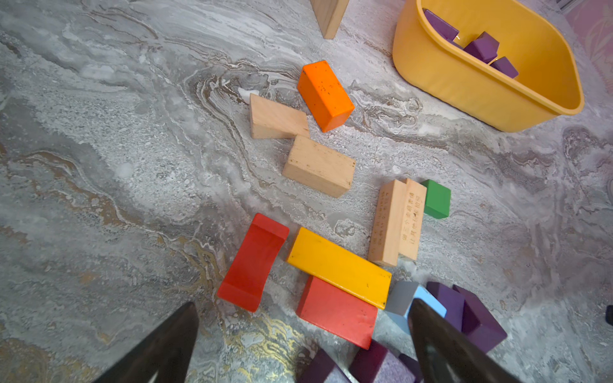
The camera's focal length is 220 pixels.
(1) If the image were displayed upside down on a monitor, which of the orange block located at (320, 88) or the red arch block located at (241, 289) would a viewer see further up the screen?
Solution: the red arch block
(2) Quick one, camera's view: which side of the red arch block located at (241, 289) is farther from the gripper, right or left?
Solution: left
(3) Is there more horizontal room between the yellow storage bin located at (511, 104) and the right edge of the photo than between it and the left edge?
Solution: no
